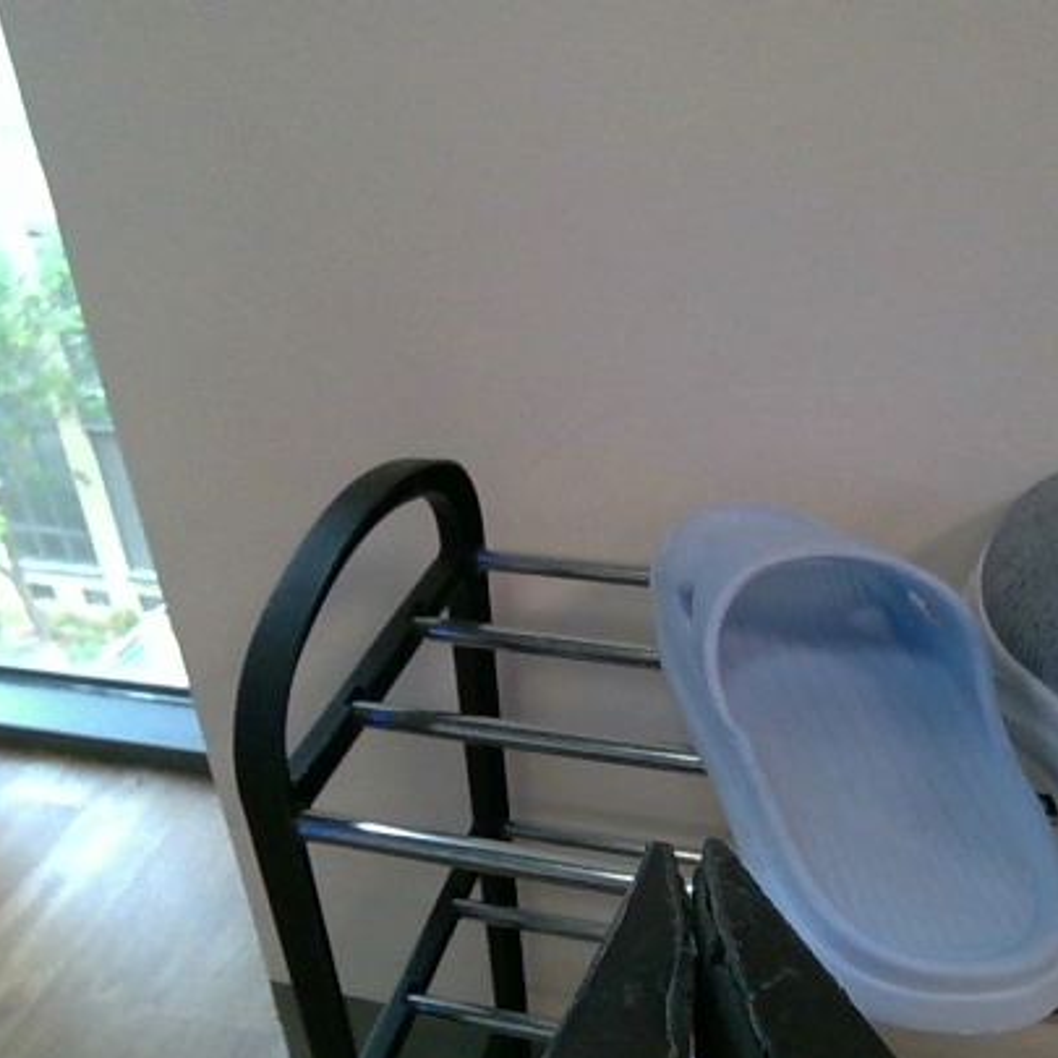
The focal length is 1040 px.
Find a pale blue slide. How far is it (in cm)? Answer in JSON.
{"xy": [826, 667], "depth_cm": 37.0}
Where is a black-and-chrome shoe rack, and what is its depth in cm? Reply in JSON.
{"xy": [309, 756], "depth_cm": 35.6}
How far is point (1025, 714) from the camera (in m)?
0.328
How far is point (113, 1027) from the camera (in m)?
0.961
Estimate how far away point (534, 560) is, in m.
0.474
